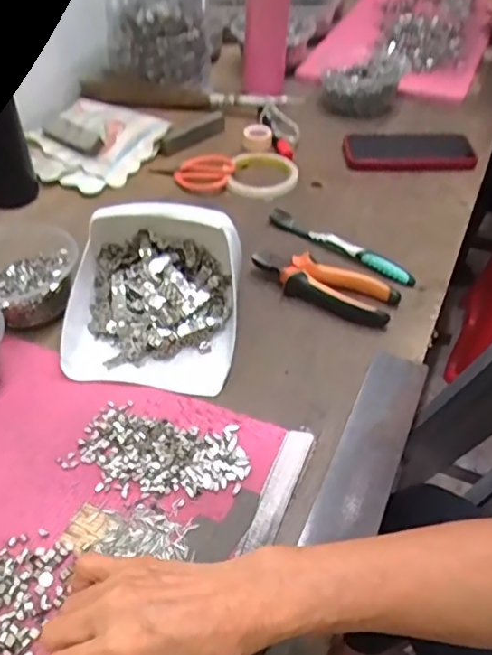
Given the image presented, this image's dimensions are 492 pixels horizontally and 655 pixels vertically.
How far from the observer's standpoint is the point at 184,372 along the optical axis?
52.1cm

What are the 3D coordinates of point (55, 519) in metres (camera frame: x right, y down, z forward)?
(-0.138, 0.139, 0.395)

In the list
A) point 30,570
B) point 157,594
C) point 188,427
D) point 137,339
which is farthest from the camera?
point 137,339

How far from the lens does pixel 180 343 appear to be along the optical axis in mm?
529

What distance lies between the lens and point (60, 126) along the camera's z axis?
80.0cm

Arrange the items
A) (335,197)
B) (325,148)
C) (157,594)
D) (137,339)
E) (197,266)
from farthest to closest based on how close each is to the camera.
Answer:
(325,148)
(335,197)
(197,266)
(137,339)
(157,594)

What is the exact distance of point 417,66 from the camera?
1.019 metres

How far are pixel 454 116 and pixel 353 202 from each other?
29.5cm

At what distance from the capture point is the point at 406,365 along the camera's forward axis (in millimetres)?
522

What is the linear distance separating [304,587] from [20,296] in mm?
369

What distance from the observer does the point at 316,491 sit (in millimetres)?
425

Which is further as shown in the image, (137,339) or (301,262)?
(301,262)

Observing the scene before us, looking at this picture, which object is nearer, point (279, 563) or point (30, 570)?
point (279, 563)

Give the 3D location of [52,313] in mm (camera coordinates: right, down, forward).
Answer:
(-186, -12, 548)

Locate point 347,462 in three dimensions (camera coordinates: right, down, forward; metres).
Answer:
(0.080, 0.106, 0.443)

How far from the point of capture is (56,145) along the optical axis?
2.571ft

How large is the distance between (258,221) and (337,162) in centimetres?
17.1

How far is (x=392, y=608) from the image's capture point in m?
0.299

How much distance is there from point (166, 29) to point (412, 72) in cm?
42.2

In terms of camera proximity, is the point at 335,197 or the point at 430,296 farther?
the point at 335,197

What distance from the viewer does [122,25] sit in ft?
2.850

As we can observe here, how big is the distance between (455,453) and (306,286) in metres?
0.545

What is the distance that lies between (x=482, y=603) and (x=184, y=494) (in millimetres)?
207
